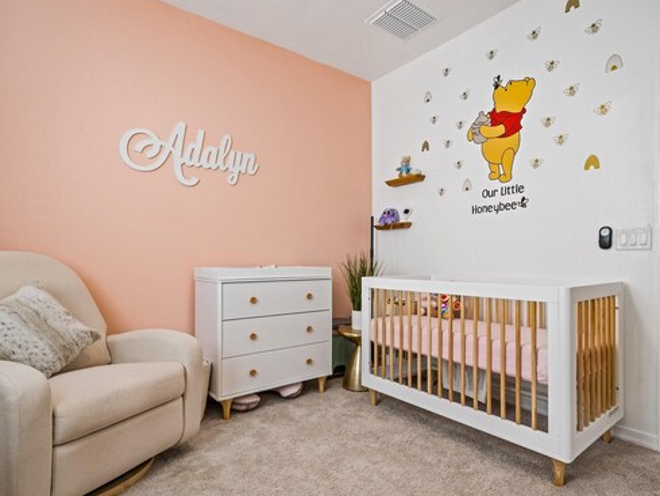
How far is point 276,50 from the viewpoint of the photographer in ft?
10.3

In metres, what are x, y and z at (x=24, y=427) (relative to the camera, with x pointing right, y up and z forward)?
(-0.95, -0.56, 1.34)

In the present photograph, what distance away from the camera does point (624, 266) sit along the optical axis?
1947 mm

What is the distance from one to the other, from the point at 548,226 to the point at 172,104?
2.48 meters

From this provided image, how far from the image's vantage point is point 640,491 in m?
1.47

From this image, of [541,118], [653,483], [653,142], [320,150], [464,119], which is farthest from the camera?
[320,150]

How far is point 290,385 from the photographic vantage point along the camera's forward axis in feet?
8.91

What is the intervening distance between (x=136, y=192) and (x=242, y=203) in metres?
0.67

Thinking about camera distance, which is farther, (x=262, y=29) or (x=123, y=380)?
(x=262, y=29)

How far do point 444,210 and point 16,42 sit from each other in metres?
2.69

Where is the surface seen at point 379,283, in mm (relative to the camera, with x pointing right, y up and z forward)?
(322, -223, 2492)

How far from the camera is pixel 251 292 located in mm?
2516

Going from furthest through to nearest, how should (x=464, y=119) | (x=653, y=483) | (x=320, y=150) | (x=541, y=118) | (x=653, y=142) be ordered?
(x=320, y=150), (x=464, y=119), (x=541, y=118), (x=653, y=142), (x=653, y=483)

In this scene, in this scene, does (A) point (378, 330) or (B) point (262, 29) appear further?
(B) point (262, 29)

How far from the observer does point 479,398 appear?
2012 millimetres

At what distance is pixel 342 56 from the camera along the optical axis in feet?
10.7

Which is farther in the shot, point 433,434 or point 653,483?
point 433,434

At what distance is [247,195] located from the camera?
9.86 ft

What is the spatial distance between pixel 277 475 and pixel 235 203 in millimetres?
1830

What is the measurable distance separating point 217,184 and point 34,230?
1043 mm

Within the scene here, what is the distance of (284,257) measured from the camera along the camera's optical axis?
10.4 feet

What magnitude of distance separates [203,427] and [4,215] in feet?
4.93

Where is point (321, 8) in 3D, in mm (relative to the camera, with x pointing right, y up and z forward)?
(-40, 1535, 2647)
